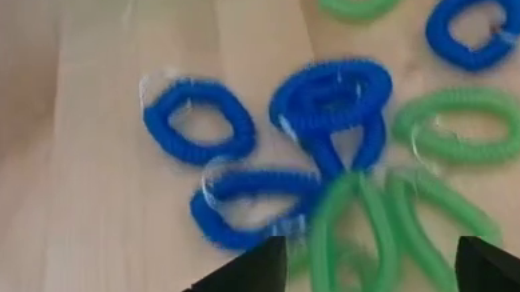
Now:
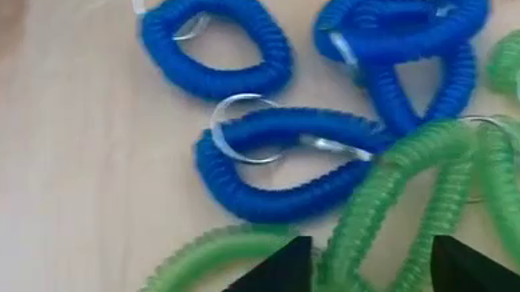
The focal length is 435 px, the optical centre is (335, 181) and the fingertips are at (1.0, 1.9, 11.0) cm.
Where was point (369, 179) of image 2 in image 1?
[310, 217]
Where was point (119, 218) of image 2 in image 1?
[138, 257]
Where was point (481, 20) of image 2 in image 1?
[387, 97]
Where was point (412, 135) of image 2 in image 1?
[339, 183]
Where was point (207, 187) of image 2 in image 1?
[201, 230]
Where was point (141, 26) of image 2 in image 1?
[143, 114]
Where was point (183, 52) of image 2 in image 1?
[176, 131]
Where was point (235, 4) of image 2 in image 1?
[212, 93]
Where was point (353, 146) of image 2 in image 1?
[301, 192]
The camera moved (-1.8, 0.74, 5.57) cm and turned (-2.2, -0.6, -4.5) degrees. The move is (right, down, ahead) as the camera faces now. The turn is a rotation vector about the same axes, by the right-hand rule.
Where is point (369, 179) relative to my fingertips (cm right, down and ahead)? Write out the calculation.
Match in image 1: (310, 217)
Lens distortion: small
Without the rotation = (310, 217) rotated by (2.2, 0.6, 4.5) degrees = (313, 198)
Parallax in x = 313 - 369 = -56 px
Pixels from centre = 313 - 335 = -22 px
Depth = (focal length * move right - pixels from centre * move ahead) / parallax = (435 * (-1.8) - (-22) * 5.57) / (-56) = (-783 - (-122.54)) / (-56) = -660.46 / (-56) = 11.8 cm
Right of the camera = (x - centre x) * depth / focal length = (369 - 335) * 11.8 / 435 = 0.9 cm
Down from the camera = (y - centre y) * depth / focal length = (179 - 181) * 11.8 / 435 = -0.1 cm
From the fingertips = (right, down, depth) - fingertips = (0.9, -0.1, 11.8) - (1.0, 1.9, 11.0) = (-0.1, -2.0, 0.8) cm
Between the fingers? maybe
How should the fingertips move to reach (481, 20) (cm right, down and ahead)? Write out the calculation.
Match in image 1: (387, 97)
Lens distortion: small
Without the rotation = (387, 97) rotated by (2.2, 0.6, 4.5) degrees = (399, 84)
Parallax in x = 399 - 481 = -82 px
Pixels from centre = 399 - 335 = 64 px
Depth = (focal length * move right - pixels from centre * move ahead) / parallax = (435 * (-1.8) - 64 * 5.57) / (-82) = (-783 - 356.48) / (-82) = -1139.48 / (-82) = 13.9 cm
Right of the camera = (x - centre x) * depth / focal length = (481 - 335) * 13.9 / 435 = 4.7 cm
Down from the camera = (y - centre y) * depth / focal length = (20 - 181) * 13.9 / 435 = -5.1 cm
From the fingertips = (right, down, depth) - fingertips = (4.7, -5.1, 13.9) - (1.0, 1.9, 11.0) = (3.7, -7.0, 2.9) cm
Between the fingers? no
